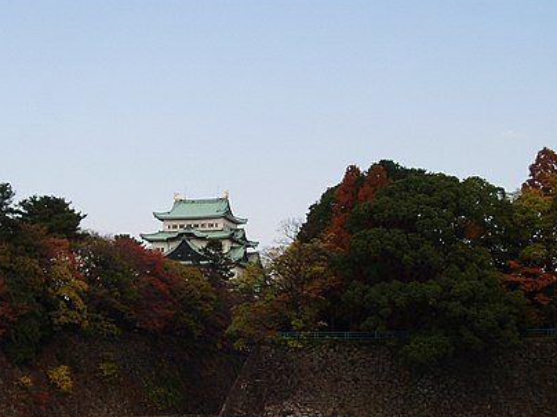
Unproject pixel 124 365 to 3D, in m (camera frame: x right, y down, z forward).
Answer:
(-7.17, 7.32, 46.52)

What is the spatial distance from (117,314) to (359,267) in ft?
48.8

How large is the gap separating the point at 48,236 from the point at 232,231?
1121 inches

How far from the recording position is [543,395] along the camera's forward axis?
3553cm

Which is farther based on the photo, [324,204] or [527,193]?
[324,204]

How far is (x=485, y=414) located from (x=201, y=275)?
19777 millimetres

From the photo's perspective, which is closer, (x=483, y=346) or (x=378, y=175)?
(x=483, y=346)

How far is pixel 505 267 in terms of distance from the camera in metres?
38.7

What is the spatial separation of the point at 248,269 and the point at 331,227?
408 centimetres

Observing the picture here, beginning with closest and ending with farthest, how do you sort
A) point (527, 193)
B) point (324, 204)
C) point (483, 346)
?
point (483, 346), point (527, 193), point (324, 204)

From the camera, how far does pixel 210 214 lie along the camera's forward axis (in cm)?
7705

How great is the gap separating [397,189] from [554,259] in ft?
22.4

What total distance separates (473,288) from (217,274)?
23666 millimetres

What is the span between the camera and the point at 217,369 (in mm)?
51747

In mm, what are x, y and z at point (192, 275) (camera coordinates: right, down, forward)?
(-4285, 3359, 49917)

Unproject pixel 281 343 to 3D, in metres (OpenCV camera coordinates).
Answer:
(0.13, 5.32, 39.44)

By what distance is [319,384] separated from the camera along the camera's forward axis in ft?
124

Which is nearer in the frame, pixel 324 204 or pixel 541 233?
pixel 541 233

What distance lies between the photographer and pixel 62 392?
42.8 metres

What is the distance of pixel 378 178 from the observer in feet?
142

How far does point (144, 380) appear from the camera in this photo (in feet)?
154

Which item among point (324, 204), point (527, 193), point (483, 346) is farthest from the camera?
point (324, 204)

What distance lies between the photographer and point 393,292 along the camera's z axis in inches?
1398
